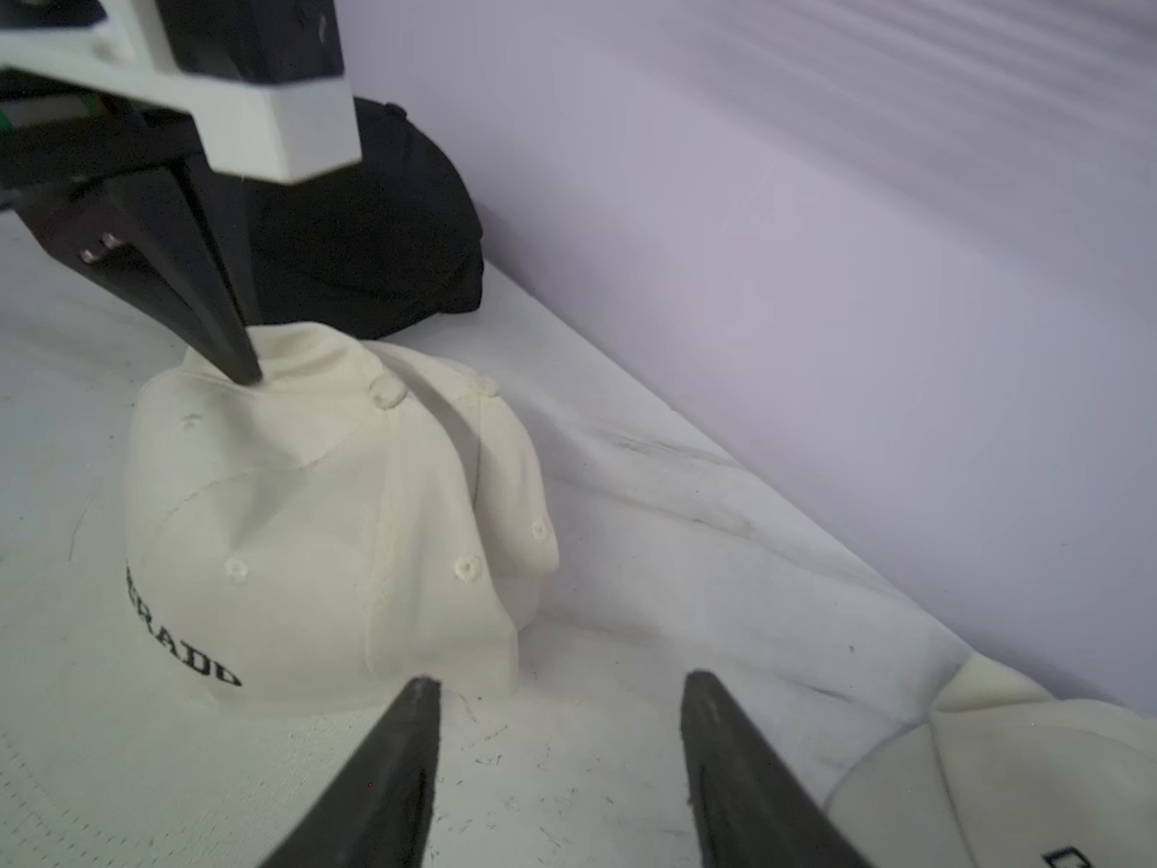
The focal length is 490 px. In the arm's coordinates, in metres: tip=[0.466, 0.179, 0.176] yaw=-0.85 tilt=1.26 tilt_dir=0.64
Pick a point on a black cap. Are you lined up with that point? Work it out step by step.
Black cap: pixel (366, 247)
Going straight down, the gripper lands at: (461, 835)
Error right in the picture ≈ -0.119 m
Error up in the picture ≈ 0.292 m
Picture right, in the arm's axes = (cos(yaw), sin(yaw)) = (cos(-0.85), sin(-0.85)) = (0.660, -0.751)
Picture up, in the arm's axes = (-sin(yaw), cos(yaw)) = (0.751, 0.660)
Move = error right · picture right + error up · picture up = -0.119 · (0.660, -0.751) + 0.292 · (0.751, 0.660) = (0.141, 0.282) m
Target = tip + move = (0.466, 0.179) + (0.141, 0.282) = (0.607, 0.461) m
Distance to move = √(0.141² + 0.282²) = 0.315 m
Lined up (within 0.02 m)? 0.315 ≥ 0.02, so no
